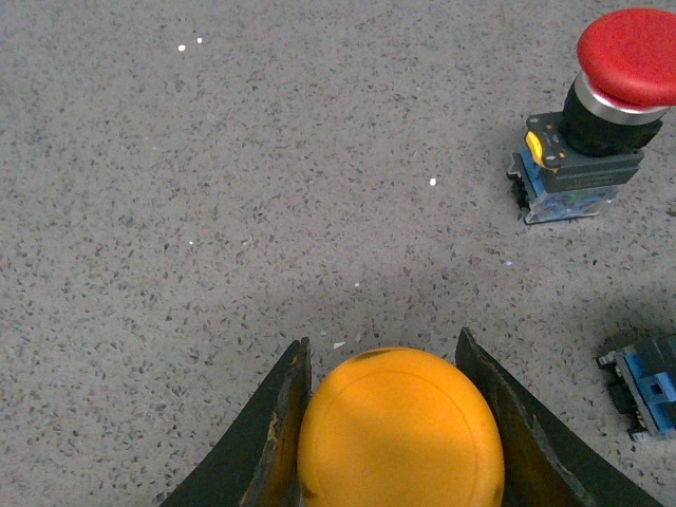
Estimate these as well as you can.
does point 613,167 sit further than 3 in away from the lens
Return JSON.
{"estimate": true}
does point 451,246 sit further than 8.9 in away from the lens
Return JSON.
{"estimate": false}
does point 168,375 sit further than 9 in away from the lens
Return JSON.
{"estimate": false}
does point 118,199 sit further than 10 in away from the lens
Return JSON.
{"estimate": false}
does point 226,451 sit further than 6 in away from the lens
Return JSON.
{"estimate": false}
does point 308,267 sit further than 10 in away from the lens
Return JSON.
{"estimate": false}
